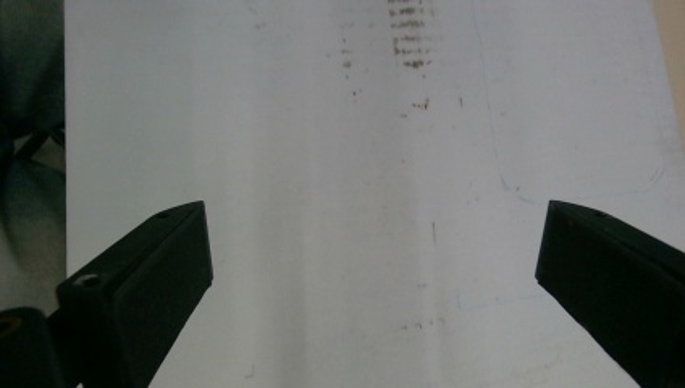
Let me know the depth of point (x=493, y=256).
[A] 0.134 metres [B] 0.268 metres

B

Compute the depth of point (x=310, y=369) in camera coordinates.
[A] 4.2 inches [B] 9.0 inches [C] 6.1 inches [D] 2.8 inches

B

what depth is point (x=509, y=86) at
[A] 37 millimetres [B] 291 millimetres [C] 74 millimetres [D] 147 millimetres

B

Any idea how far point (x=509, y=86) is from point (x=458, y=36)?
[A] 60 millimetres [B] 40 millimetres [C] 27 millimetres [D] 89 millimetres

A

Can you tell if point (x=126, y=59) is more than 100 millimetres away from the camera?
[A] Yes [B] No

A

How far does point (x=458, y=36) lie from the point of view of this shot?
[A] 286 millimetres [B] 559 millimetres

A

